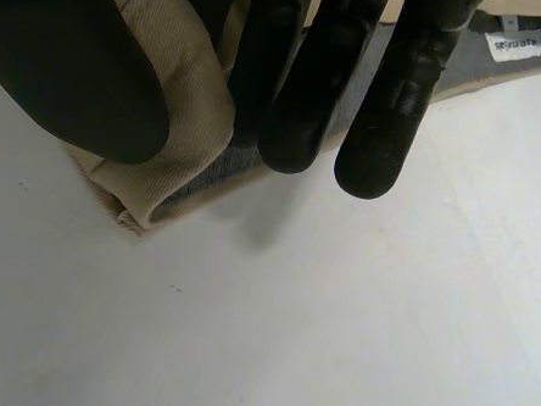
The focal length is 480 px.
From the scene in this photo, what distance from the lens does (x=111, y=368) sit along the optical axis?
0.385 ft

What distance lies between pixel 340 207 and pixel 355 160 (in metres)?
0.06

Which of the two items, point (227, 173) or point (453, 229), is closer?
point (227, 173)

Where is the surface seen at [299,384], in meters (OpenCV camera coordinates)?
(0.008, 0.055, 0.150)

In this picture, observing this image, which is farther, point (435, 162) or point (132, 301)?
point (435, 162)

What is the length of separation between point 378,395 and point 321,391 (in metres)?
0.03

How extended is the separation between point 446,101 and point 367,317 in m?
0.12

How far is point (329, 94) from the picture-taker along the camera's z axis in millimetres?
121

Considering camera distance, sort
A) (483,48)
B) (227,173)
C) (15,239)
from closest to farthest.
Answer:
(15,239), (227,173), (483,48)

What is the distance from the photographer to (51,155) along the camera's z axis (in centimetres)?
12.1

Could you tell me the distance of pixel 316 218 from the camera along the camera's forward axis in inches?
6.67

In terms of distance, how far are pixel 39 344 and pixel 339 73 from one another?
99 millimetres

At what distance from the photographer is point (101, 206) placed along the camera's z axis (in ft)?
0.41

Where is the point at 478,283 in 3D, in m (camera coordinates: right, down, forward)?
(0.088, 0.034, 0.216)

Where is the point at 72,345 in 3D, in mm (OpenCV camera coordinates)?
(-48, 35, 114)

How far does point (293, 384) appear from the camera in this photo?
149 mm

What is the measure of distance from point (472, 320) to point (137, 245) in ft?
0.48

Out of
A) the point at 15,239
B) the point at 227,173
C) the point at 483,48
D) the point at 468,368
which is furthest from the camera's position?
the point at 483,48

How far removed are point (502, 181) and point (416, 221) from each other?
0.240ft

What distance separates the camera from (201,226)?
0.14 metres

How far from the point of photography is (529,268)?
9.53 inches

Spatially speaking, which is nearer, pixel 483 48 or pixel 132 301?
pixel 132 301

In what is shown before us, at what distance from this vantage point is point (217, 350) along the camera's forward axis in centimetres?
13.6
